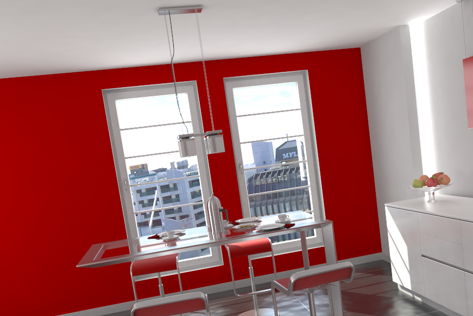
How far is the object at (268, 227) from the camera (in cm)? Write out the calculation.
Edges: (256, 229), (284, 225)
Real span: about 19.9 cm
Span in pixels = sqrt((284 - 256)^2 + (229 - 225)^2) = 28 px
Focal length: about 480 px
Depth = focal length * real span / span in pixels = 480 * 19.9 / 28 = 341.1 cm
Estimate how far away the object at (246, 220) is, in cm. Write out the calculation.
Edges: (234, 221), (260, 219)
Real span: about 20.8 cm
Span in pixels = sqrt((260 - 234)^2 + (221 - 219)^2) = 26 px
Depth = focal length * real span / span in pixels = 480 * 20.8 / 26 = 384.0 cm
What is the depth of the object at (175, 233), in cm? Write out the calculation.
Edges: (157, 234), (184, 232)
Real span: about 20.9 cm
Span in pixels = sqrt((184 - 157)^2 + (234 - 232)^2) = 27 px
Depth = focal length * real span / span in pixels = 480 * 20.9 / 27 = 371.6 cm
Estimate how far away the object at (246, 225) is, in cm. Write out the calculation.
Edges: (232, 227), (260, 224)
Real span: about 20.6 cm
Span in pixels = sqrt((260 - 232)^2 + (227 - 224)^2) = 28 px
Depth = focal length * real span / span in pixels = 480 * 20.6 / 28 = 353.1 cm
